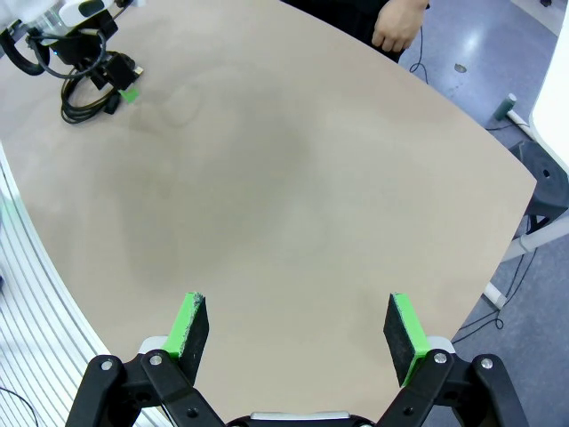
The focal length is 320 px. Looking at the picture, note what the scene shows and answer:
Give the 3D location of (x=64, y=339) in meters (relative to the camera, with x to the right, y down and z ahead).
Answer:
(-0.420, 0.228, 0.475)

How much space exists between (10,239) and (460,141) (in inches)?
35.85

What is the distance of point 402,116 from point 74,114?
53.4 cm

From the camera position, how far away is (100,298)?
1.195ft

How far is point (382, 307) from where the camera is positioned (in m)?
0.353

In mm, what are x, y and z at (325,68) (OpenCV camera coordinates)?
(62, -235, 463)

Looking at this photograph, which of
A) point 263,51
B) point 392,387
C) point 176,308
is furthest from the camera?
point 263,51

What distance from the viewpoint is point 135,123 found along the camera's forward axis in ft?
1.465

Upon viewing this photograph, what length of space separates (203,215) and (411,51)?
5.817 ft

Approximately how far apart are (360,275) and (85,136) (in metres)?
0.470

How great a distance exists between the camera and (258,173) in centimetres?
41.1

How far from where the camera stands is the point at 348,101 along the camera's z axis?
0.441 metres

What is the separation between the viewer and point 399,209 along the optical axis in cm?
38.9

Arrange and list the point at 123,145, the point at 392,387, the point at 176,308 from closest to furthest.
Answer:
the point at 392,387 → the point at 176,308 → the point at 123,145

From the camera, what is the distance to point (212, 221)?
392 mm

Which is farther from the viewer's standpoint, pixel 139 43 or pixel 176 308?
pixel 139 43

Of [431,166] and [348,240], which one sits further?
[431,166]

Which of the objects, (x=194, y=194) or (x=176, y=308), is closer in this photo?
(x=176, y=308)

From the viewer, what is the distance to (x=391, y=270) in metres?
0.366

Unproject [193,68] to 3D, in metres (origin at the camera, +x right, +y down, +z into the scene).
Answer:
(-0.153, -0.250, 0.476)

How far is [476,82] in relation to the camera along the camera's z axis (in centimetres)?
154.2

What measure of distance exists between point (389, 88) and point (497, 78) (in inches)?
68.09

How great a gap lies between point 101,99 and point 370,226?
0.465m
